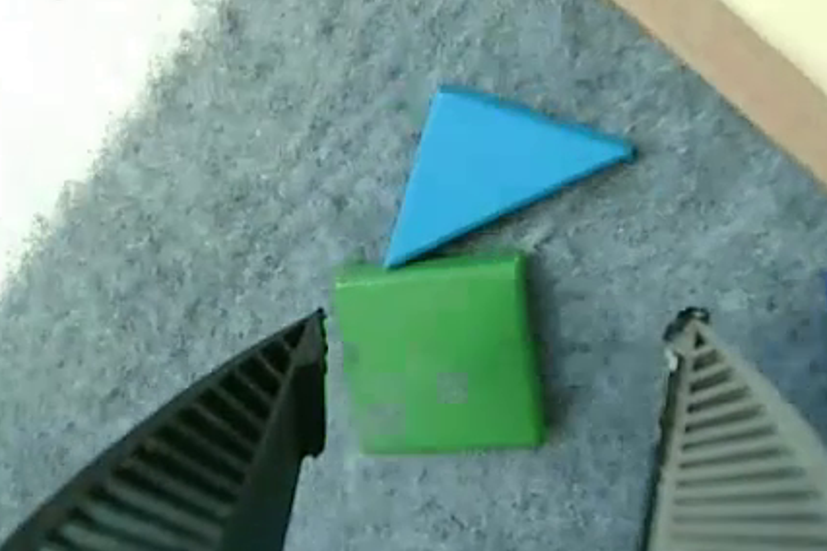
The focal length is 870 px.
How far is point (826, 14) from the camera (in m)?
0.138
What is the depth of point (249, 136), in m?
0.168
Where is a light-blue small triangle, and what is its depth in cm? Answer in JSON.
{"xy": [492, 165], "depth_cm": 15.0}
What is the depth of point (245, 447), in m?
0.099
